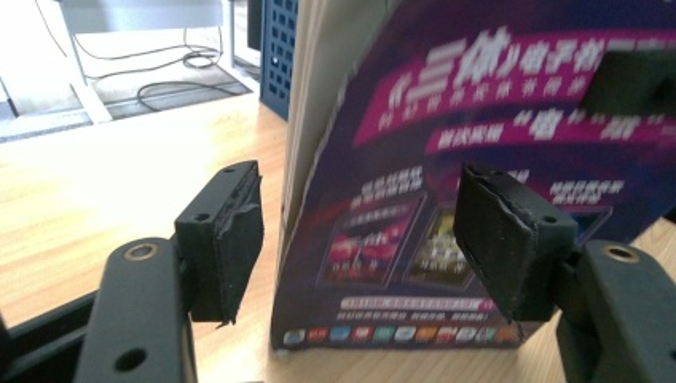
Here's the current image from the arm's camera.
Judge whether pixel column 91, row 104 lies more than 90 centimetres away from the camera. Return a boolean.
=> true
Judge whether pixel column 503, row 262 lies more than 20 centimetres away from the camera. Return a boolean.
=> false
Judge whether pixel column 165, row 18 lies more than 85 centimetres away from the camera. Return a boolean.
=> true
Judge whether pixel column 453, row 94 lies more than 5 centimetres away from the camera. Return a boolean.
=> true
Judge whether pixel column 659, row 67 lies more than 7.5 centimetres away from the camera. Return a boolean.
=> true
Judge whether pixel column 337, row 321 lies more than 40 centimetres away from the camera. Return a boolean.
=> false
